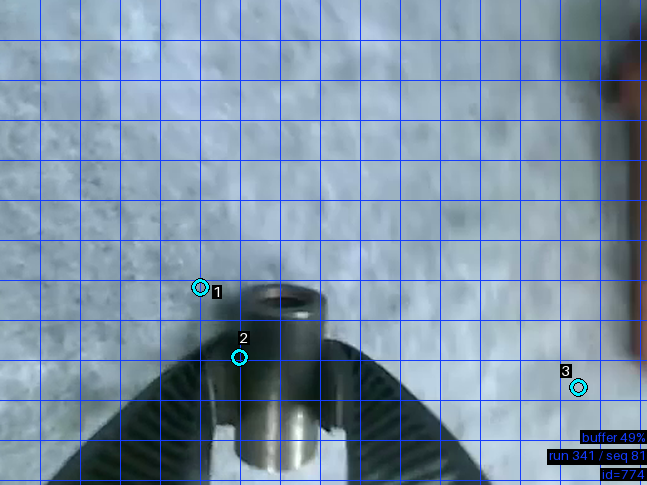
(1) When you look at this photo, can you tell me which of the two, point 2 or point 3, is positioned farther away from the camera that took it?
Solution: Point 3.
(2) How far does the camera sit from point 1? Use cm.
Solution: 11.6 centimeters.
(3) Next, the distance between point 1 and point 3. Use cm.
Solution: 9.8 centimeters.
